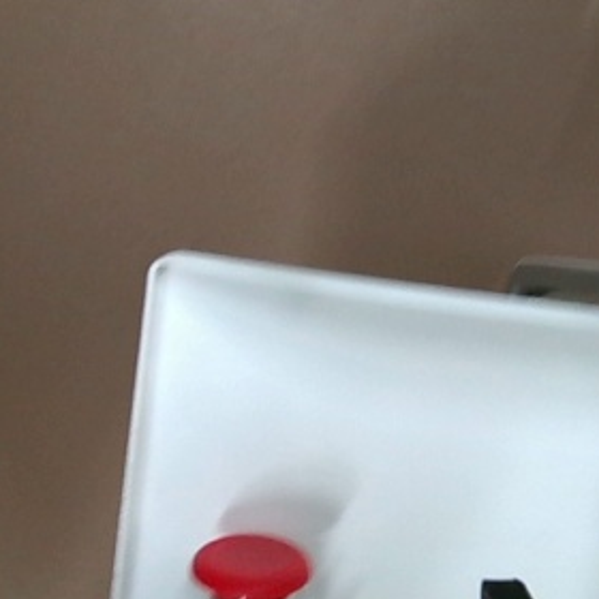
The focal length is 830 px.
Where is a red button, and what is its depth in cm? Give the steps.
Location: (251, 572)
Edges: (193, 572), (309, 572)
Size in pixels = 309 - 193 = 116 px
True size ≈ 3.6 cm
Depth = focal length · true size / size in pixels = 830 · 3.6 / 116 = 25.8 cm
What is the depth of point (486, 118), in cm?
41.9
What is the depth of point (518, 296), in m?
0.410
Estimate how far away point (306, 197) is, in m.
0.422
